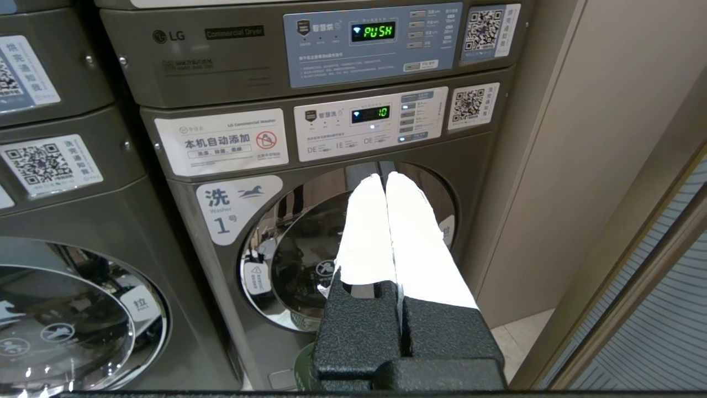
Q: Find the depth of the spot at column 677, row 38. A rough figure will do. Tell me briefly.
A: Around 713 millimetres.
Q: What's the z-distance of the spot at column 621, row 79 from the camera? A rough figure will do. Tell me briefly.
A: 736 millimetres.
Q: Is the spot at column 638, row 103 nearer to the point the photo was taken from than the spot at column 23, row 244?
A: Nope
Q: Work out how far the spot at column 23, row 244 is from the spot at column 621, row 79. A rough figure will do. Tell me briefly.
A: About 1153 millimetres, straight-line.
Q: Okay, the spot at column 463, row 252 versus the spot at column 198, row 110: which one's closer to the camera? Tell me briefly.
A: The spot at column 198, row 110 is nearer the lens.
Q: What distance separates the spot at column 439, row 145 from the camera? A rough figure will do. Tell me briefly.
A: That's 722 millimetres.
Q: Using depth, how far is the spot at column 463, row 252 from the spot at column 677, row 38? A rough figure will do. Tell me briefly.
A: Around 653 millimetres, point to point.
